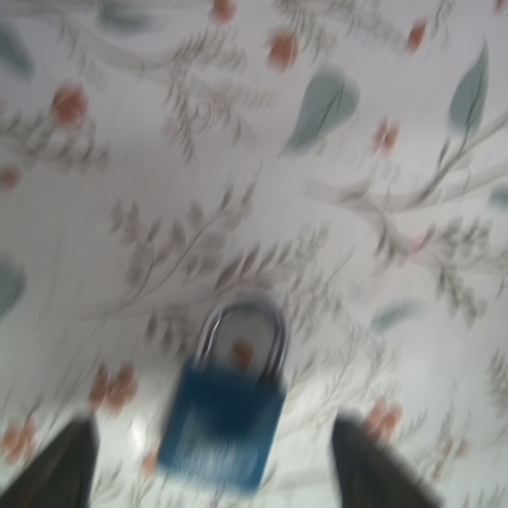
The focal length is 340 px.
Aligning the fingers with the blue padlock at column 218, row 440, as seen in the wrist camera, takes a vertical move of 2 centimetres down.
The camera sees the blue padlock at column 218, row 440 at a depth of 11 centimetres.
